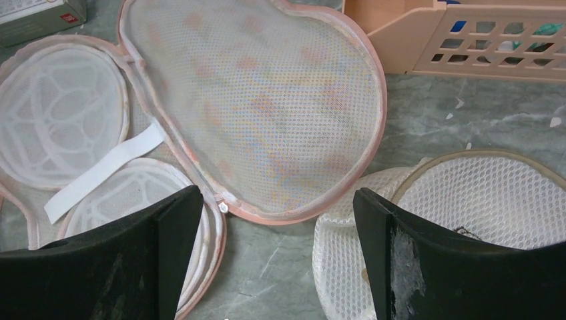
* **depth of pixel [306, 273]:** 9.8 in
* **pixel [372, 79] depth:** 8.6 in
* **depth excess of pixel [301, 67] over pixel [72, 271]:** 7.1 in
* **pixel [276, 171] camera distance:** 9.3 in
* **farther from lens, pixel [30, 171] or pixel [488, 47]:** pixel [30, 171]
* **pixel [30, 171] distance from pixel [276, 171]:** 9.9 in
